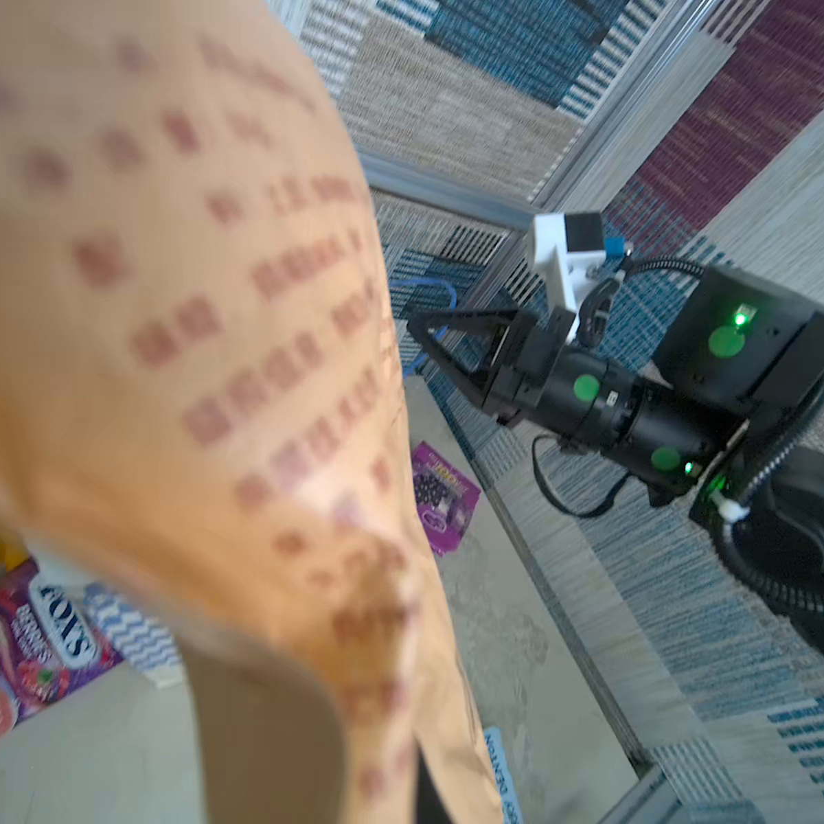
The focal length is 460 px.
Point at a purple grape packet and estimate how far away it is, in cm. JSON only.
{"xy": [445, 490], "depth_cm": 74.2}
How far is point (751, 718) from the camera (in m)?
0.586
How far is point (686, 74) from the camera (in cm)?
61.8
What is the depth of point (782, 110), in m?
0.538
